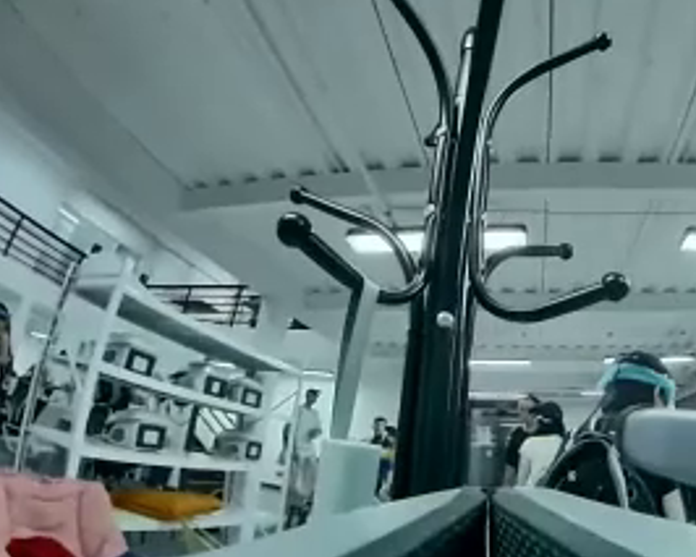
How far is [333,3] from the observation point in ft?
5.251

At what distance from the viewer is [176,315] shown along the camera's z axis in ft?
8.553

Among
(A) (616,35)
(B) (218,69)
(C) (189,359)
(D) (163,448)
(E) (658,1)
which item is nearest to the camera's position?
(E) (658,1)

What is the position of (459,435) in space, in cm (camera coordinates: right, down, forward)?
(7.4, 11.2, 25.9)

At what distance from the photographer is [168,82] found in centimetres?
222.6

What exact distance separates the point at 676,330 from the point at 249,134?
4425mm

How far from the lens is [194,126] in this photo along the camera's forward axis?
2550 mm

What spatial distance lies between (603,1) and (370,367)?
4.387 meters

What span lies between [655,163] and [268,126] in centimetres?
234.9

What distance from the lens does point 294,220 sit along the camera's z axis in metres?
0.257

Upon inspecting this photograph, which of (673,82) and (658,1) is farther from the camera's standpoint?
(673,82)

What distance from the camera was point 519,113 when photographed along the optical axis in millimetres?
1860

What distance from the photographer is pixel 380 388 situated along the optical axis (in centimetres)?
474.0

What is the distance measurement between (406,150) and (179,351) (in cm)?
229.3

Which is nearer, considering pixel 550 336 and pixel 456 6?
pixel 456 6

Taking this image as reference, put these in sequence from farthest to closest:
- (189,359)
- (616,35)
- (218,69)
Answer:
(189,359) > (218,69) > (616,35)

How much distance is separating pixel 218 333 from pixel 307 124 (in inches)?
61.45

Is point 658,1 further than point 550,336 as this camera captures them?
No

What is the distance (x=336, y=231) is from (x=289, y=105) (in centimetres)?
127.8

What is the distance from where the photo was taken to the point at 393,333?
14.632ft

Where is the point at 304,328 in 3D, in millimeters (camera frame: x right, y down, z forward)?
(-537, 602, 4995)

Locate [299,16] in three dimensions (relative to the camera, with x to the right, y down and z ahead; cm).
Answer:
(-28.2, -117.6, 170.1)

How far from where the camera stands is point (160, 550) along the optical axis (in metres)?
2.778
